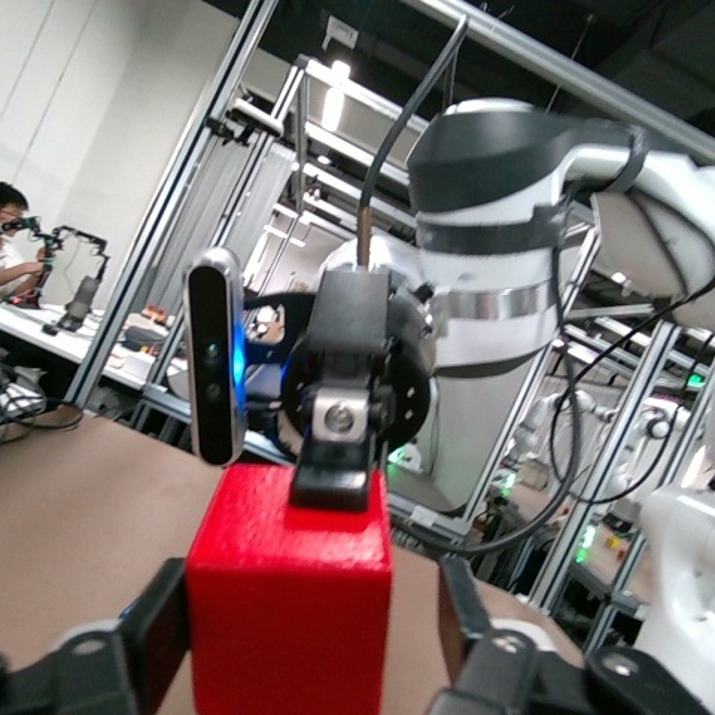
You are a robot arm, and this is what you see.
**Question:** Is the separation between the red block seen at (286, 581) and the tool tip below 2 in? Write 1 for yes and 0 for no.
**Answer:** 1

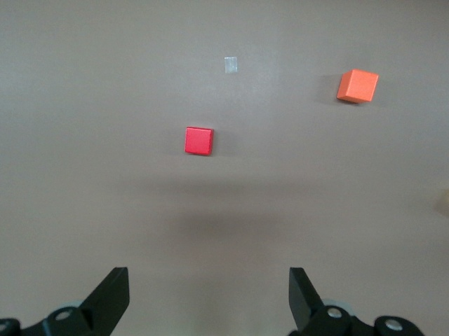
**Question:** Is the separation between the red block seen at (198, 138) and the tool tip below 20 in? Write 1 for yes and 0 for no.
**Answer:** 1

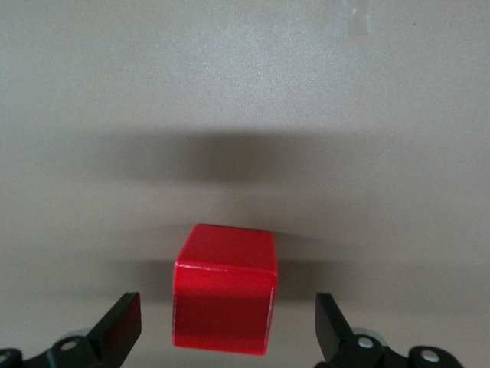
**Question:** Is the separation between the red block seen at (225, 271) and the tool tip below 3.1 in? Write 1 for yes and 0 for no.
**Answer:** 1

